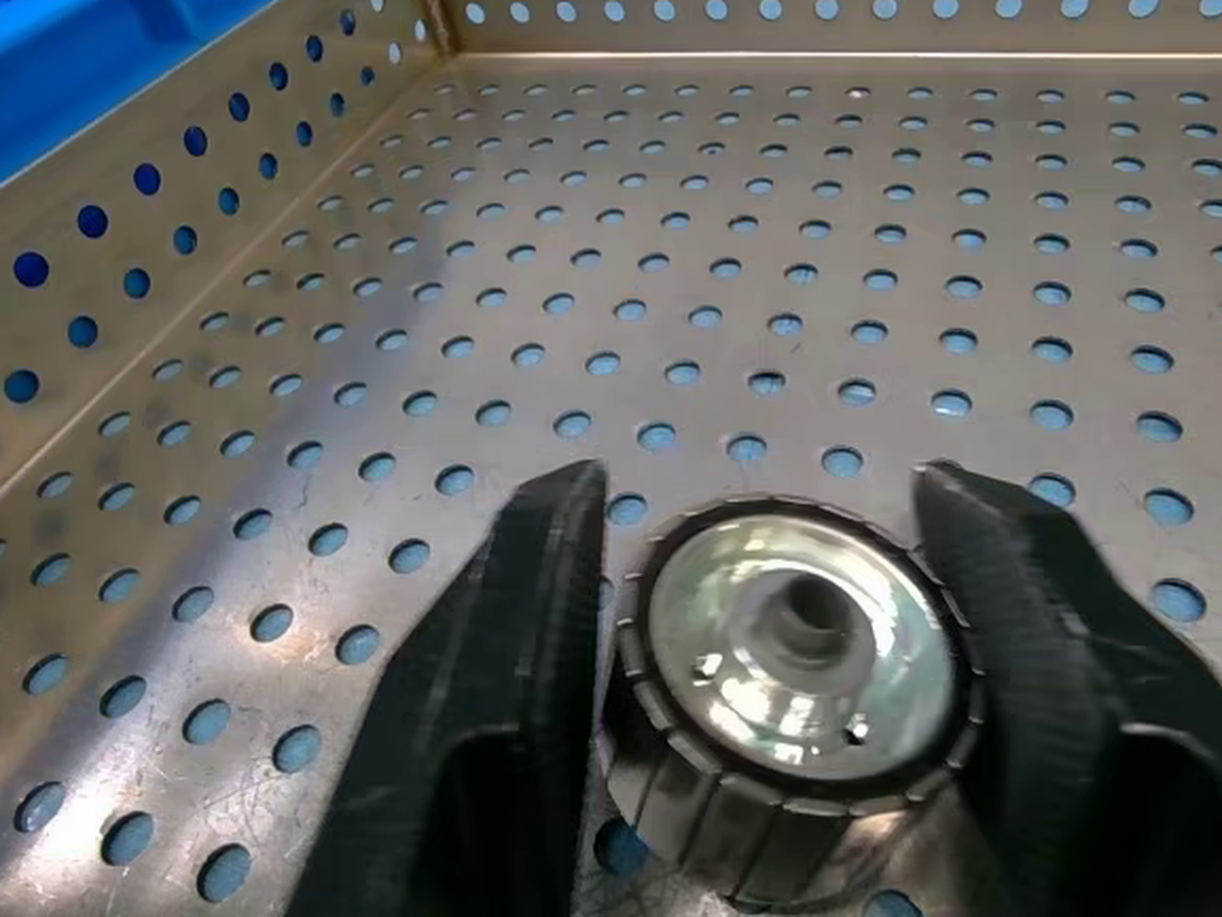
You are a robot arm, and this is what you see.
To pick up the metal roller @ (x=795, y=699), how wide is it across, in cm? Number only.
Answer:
3
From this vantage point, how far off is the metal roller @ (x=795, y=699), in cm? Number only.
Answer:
7
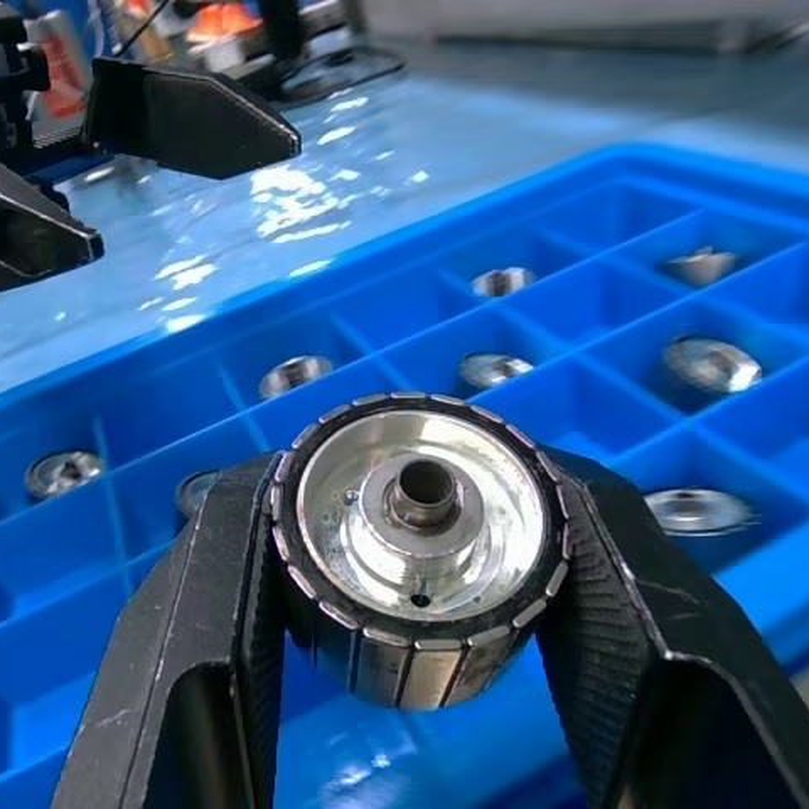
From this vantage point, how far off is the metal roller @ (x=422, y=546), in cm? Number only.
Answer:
7
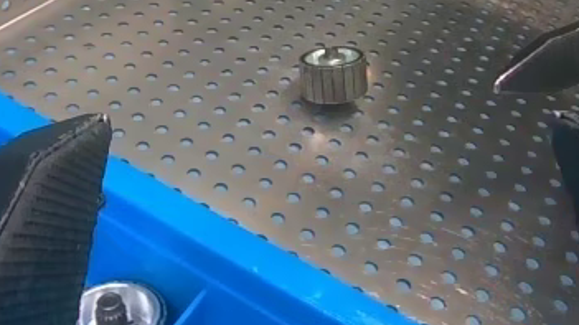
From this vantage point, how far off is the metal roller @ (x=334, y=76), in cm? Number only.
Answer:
33
